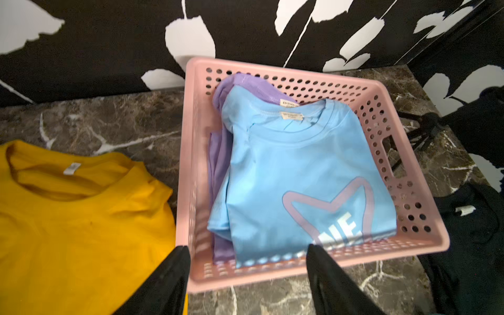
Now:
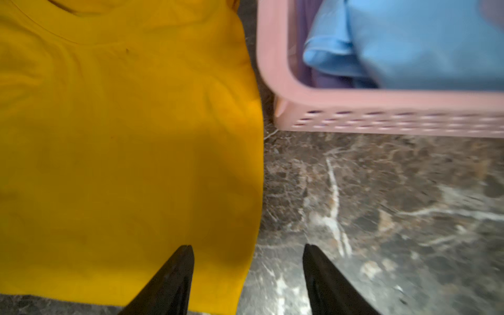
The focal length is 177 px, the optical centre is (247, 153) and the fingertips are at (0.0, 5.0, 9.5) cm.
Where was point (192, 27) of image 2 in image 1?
[142, 214]
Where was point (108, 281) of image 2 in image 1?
out of view
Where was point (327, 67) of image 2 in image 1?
[219, 233]
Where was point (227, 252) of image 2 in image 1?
out of view
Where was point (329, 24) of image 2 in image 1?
[218, 213]
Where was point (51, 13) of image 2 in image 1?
[27, 199]
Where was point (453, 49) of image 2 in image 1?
[268, 229]
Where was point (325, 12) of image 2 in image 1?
[217, 206]
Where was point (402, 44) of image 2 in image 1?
[248, 227]
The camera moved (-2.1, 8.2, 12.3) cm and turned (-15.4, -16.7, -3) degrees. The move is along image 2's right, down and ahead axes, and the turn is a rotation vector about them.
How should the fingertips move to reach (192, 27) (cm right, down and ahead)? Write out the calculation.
Match in image 1: (142, 214)
Lens distortion: small, but non-square pixels can throw off triangulation
Estimated depth ≈ 12.2 cm
Right of the camera ≈ -3.9 cm
Down from the camera ≈ -8.2 cm
From the fingertips = (right, down, depth) - fingertips = (-3.9, -8.2, 12.2) - (0.0, 5.0, 9.5) = (-3.9, -13.2, 2.7) cm
If I closed now, would that point be between the fingertips? no
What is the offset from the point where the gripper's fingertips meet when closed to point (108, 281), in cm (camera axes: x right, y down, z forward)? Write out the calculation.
Match in image 1: out of view, so can't triangulate
Estimated depth ≈ 12.7 cm
Right of the camera ≈ -10.1 cm
Down from the camera ≈ 8.6 cm
From the fingertips = (right, down, depth) - fingertips = (-10.1, 8.6, 12.7) - (0.0, 5.0, 9.5) = (-10.1, 3.6, 3.2) cm
If I closed now, would that point be between the fingertips? no
